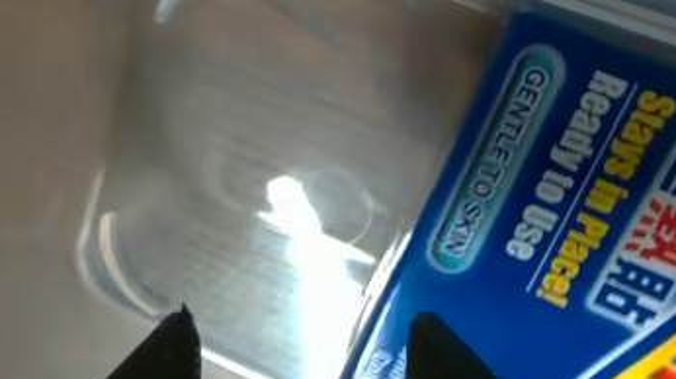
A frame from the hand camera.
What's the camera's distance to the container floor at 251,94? roughly 15.6 cm
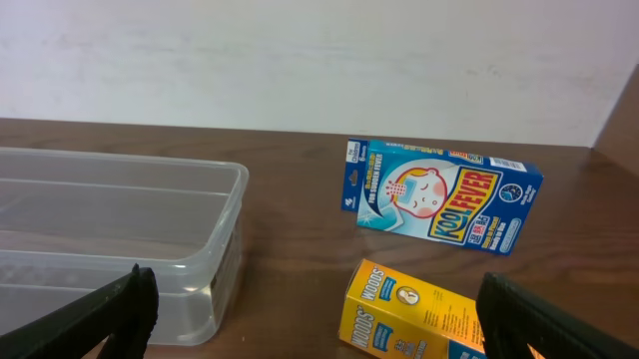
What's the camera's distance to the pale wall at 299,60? roughly 54.5 cm
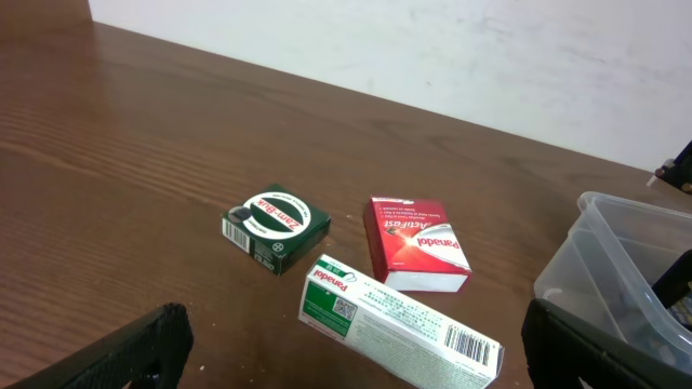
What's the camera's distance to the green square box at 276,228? roughly 27.7 cm
